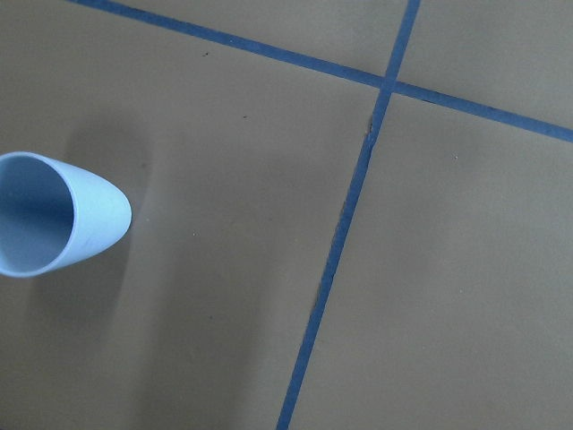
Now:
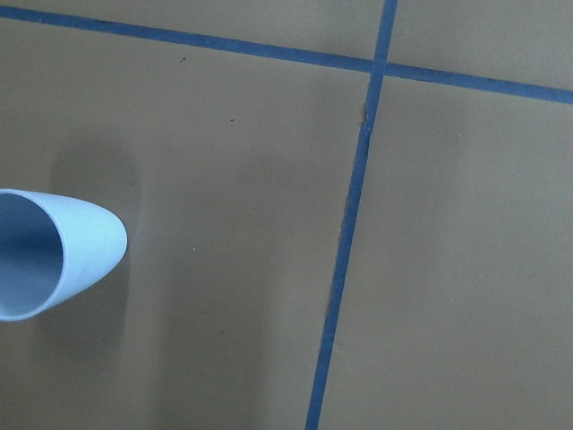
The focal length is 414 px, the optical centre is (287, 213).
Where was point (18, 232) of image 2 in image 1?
[30, 197]
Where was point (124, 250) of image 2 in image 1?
[127, 227]
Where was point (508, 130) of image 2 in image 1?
[502, 157]
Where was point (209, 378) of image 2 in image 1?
[192, 359]
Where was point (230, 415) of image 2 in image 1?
[208, 396]
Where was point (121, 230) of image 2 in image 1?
[127, 208]
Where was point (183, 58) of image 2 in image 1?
[206, 53]
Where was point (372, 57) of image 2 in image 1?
[383, 74]
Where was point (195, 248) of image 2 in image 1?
[195, 233]
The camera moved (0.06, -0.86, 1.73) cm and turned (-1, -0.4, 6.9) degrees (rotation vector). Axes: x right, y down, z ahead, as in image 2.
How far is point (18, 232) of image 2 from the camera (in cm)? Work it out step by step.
Same point in image 1: (30, 197)
Lens distortion: small
Corrected for the turn = (30, 197) rotated by (1, 0.4, -6.9) degrees = (33, 221)
Shift in x = 33 − 18 = 15 px
Pixels from centre = 33 − 287 = -254 px
Depth = (focal length × move right − pixels from centre × move ahead) ÷ shift = (414 × 0.06 − (-254) × 1.73) ÷ 15 = (24.84 − (-439.42)) ÷ 15 = 464.26 ÷ 15 = 31.0 cm
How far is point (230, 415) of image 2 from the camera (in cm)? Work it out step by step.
Same point in image 1: (208, 396)
Lens distortion: small
Corrected for the turn = (208, 396) rotated by (1, 0.4, -6.9) degrees = (233, 395)
Shift in y = 395 − 415 = -20 px
Pixels from centre = 395 − 213 = 182 px
Depth = (focal length × move down − pixels from centre × move ahead) ÷ shift = (414 × (-0.86) − 182 × 1.73) ÷ (-20) = (-356.04 − 314.86) ÷ (-20) = -670.9 ÷ (-20) = 33.5 cm
